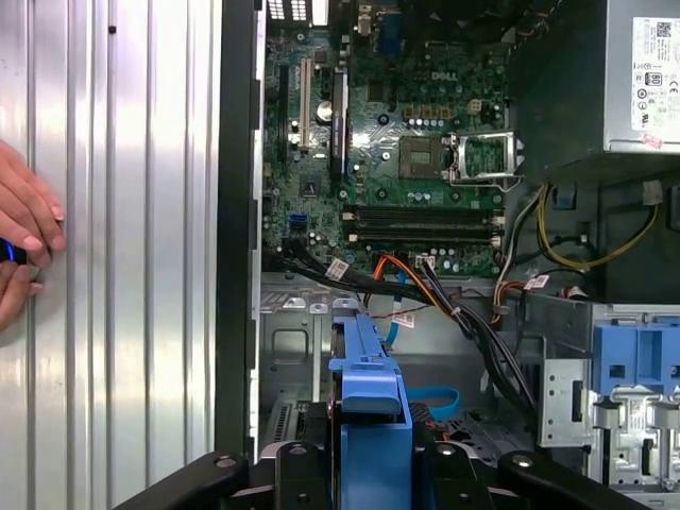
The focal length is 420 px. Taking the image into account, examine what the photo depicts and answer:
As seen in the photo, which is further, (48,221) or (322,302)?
(48,221)

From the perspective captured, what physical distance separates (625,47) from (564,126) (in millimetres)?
64

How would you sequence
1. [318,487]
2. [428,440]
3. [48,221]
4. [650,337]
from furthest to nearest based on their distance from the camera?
[48,221] > [650,337] > [428,440] > [318,487]

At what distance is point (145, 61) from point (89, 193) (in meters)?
0.149

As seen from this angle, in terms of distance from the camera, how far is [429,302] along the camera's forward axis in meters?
0.378

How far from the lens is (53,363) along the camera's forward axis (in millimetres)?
430

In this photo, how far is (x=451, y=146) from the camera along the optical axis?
42.4cm

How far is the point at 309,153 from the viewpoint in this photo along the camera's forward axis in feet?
1.375

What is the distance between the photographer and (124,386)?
43.3cm

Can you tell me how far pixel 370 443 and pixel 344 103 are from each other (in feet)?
0.970

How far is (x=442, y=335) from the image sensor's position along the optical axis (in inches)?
17.64

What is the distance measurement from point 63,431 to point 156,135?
0.322 m

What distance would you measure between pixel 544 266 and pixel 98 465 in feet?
1.665

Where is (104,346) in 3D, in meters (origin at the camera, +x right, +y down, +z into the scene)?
(-0.241, 0.089, 0.431)

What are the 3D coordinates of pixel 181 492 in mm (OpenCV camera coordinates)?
(-34, 50, 91)

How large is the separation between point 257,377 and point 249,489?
0.578 ft

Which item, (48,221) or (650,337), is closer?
(650,337)

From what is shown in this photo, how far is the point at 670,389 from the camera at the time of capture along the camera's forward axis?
0.280 meters

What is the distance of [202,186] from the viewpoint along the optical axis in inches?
17.10

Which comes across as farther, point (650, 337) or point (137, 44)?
point (137, 44)

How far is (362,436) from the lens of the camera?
0.392 ft

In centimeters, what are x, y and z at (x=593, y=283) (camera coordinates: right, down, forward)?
(25.9, 2.2, 42.3)

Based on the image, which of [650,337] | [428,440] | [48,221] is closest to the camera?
[428,440]
